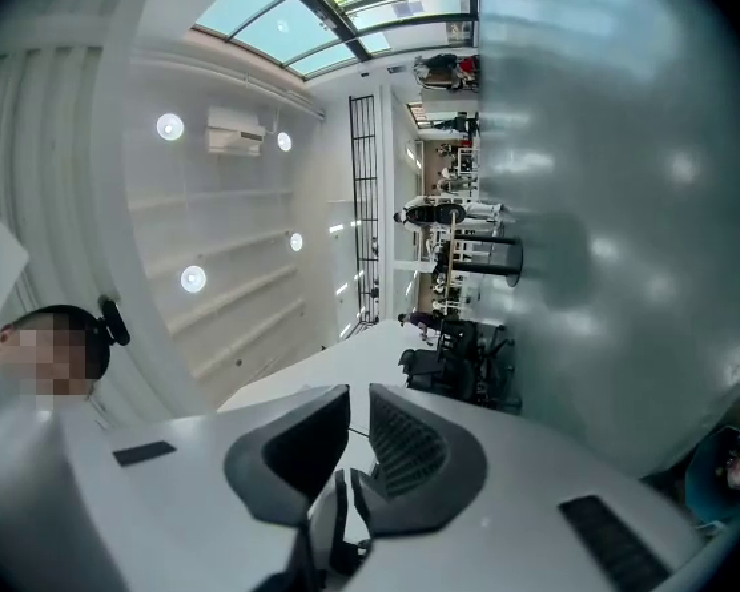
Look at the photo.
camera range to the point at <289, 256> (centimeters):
706.7
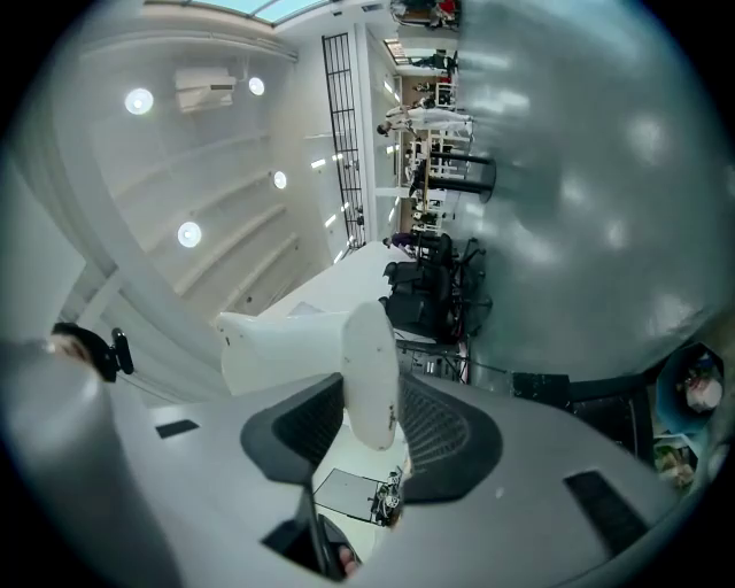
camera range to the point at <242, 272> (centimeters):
520.0
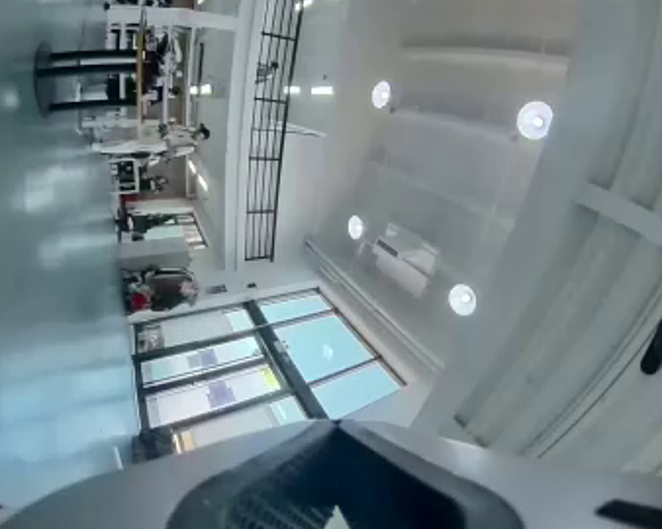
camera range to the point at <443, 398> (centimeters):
218.9
